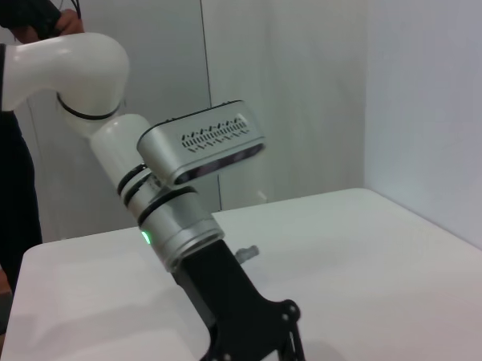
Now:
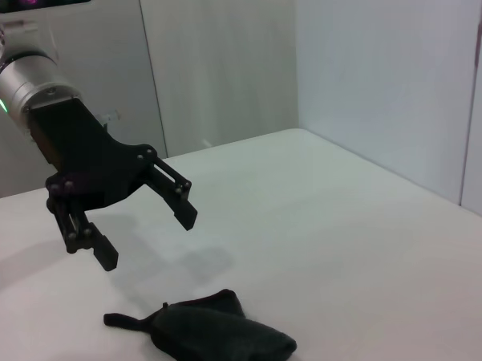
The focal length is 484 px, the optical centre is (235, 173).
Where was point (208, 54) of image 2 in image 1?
[268, 109]
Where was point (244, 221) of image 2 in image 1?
[305, 287]
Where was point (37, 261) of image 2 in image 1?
[90, 313]
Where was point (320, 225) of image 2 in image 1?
[390, 299]
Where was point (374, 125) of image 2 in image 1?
[449, 191]
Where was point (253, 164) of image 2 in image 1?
[314, 224]
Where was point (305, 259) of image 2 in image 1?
[374, 337]
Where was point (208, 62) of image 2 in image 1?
[268, 116]
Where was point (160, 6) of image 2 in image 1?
[224, 61]
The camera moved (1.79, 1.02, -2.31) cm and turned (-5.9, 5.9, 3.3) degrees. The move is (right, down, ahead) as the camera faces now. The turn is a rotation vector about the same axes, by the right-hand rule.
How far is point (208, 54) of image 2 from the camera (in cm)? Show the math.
In image 1: (268, 109)
Lens distortion: small
Corrected for the turn = (268, 109) rotated by (5.9, -5.9, -3.3) degrees = (213, 57)
Parallax in x = 213 - 208 = 5 px, too small to triangulate
Estimated depth ≈ 150.4 cm
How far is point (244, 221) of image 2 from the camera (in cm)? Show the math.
In image 1: (305, 287)
Lens distortion: small
Corrected for the turn = (305, 287) rotated by (5.9, -5.9, -3.3) degrees = (259, 232)
Parallax in x = 259 - 244 = 15 px
Pixels from centre = 259 - 235 = 24 px
Depth = (focal length × move right - pixels from centre × move ahead) / parallax = (484 × 1.79 - 24 × (-2.31)) / 15 = (866.36 - (-55.44)) / 15 = 921.8 / 15 = 61.5 cm
